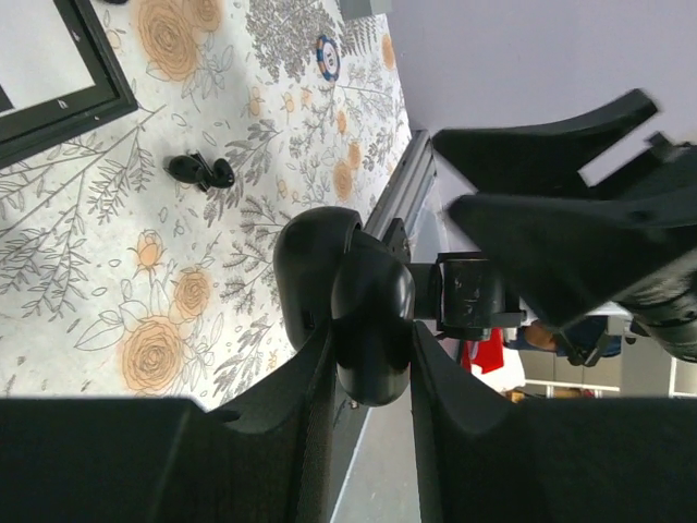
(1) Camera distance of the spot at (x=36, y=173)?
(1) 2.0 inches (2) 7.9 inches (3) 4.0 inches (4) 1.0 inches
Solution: 2
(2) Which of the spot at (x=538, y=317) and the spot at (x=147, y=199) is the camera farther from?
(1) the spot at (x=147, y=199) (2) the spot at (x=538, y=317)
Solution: 1
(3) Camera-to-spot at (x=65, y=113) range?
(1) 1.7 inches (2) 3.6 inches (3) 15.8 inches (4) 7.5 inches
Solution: 4
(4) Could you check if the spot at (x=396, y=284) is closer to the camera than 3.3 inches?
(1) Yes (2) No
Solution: 2
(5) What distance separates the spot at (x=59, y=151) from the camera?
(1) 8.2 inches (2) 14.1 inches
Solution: 1
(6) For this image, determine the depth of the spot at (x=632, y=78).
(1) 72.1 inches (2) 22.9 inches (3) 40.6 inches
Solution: 2
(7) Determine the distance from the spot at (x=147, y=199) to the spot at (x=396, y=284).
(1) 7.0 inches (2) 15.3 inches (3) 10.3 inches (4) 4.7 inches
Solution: 1
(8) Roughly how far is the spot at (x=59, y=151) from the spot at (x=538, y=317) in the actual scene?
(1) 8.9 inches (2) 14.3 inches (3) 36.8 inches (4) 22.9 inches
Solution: 1
